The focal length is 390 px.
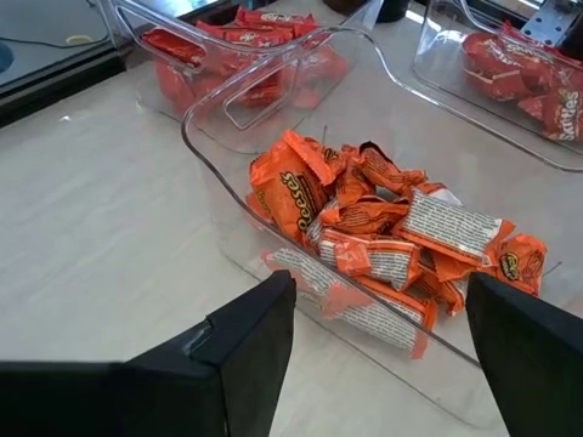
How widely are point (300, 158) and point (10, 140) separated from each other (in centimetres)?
23.5

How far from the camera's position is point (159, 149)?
0.343 meters

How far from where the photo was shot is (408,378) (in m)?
0.240

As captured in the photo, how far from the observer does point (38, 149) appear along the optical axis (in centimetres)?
33.2

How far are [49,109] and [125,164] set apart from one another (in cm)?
9.4

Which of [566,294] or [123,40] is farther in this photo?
[123,40]

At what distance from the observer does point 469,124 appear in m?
0.404

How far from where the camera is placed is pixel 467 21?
1.291ft

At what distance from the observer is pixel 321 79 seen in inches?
14.88

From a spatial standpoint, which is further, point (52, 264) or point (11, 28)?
point (11, 28)

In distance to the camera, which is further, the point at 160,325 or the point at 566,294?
the point at 566,294

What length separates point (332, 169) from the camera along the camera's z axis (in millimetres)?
286

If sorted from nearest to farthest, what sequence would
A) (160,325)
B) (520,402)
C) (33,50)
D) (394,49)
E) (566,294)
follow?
(520,402) < (160,325) < (566,294) < (33,50) < (394,49)

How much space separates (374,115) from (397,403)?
273mm

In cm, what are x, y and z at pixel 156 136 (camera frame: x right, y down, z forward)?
(-11.5, -7.0, 35.2)

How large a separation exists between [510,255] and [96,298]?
284 mm

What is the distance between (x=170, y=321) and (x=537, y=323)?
0.751 feet

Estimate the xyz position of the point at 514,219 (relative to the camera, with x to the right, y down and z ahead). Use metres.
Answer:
(0.198, 0.000, 0.330)

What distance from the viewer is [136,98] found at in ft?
1.236

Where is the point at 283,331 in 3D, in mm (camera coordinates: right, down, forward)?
(-2, 27, 93)

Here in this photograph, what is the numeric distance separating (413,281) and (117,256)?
203 mm

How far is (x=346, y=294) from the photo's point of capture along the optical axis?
0.731ft

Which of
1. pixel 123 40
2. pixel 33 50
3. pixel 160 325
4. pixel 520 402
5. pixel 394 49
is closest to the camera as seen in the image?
pixel 520 402
